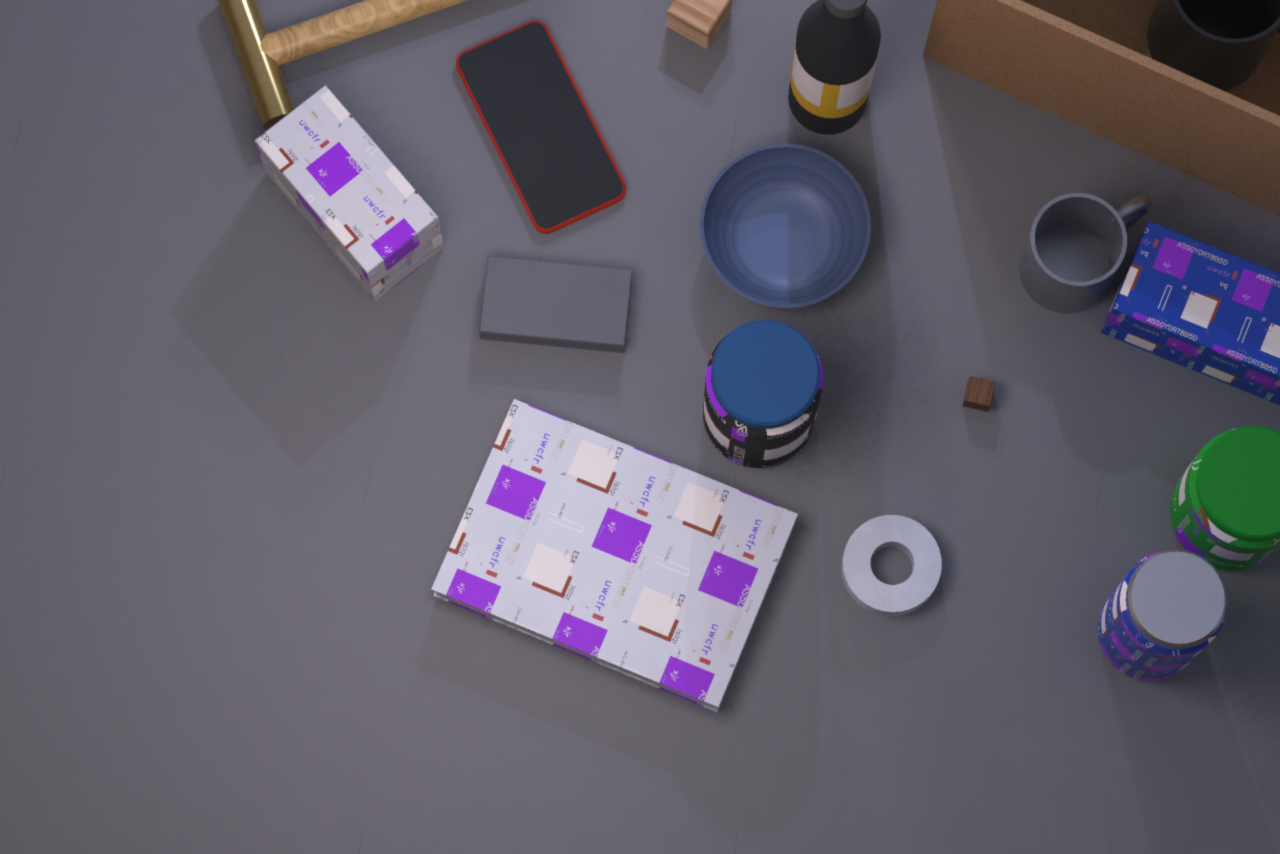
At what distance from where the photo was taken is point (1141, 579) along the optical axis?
7.645 feet

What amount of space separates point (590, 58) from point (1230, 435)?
563 mm

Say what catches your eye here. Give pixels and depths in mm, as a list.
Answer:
- book (614,555): 2448 mm
- box (350,193): 2454 mm

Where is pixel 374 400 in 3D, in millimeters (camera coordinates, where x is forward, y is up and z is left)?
(2502, 20, 196)

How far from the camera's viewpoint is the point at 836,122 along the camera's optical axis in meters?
2.522

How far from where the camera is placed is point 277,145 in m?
2.462

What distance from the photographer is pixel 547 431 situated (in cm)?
246.9

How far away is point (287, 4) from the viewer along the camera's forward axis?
2571 mm

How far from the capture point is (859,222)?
2.508m

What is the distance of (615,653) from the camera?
2432mm

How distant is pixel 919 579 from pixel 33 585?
64.4 cm

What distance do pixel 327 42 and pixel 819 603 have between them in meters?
0.559

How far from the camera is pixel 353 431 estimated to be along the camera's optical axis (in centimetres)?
249.7

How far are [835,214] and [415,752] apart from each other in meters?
0.505

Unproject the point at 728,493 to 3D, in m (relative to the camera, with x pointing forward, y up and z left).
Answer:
(2.459, -0.048, -0.064)
